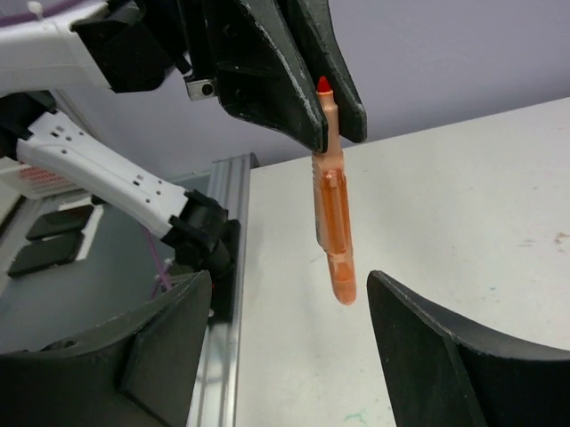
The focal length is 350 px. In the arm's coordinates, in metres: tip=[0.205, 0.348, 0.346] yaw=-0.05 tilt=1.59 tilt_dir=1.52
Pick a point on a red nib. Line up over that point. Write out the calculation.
Red nib: pixel (322, 84)
Going straight down, the gripper lands at: (355, 422)
Offset right in the image: about 0.025 m (as if seen from straight overhead; perspective puts the point's pixel left of the landing spot)
Offset up in the image: about 0.045 m
Image right, in the arm's axes = (cos(yaw), sin(yaw)) = (cos(-0.05), sin(-0.05)) = (0.999, -0.050)
Image up, in the arm's axes = (-sin(yaw), cos(yaw)) = (0.050, 0.999)
Move = offset right * image right + offset up * image up = 0.025 * (0.999, -0.050) + 0.045 * (0.050, 0.999) = (0.027, 0.044) m
New position = tip + move = (0.205, 0.348) + (0.027, 0.044) = (0.232, 0.392) m
Distance to move = sqrt(0.027^2 + 0.044^2) = 0.052 m
Lined up before the move (within 0.02 m)? 0.052 >= 0.02, so no
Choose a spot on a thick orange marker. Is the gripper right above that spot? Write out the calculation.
Thick orange marker: pixel (332, 213)
Going straight down, the gripper lands at: (355, 422)
Offset right in the image: about 0.021 m (as if seen from straight overhead; perspective puts the point's pixel left of the landing spot)
Offset up in the image: about 0.017 m
Image right, in the arm's axes = (cos(yaw), sin(yaw)) = (cos(-0.05), sin(-0.05)) = (0.999, -0.050)
Image up, in the arm's axes = (-sin(yaw), cos(yaw)) = (0.050, 0.999)
Move = offset right * image right + offset up * image up = 0.021 * (0.999, -0.050) + 0.017 * (0.050, 0.999) = (0.022, 0.016) m
New position = tip + move = (0.205, 0.348) + (0.022, 0.016) = (0.227, 0.364) m
Distance to move = sqrt(0.022^2 + 0.016^2) = 0.027 m
Lined up (within 0.02 m)? 0.027 >= 0.02, so no
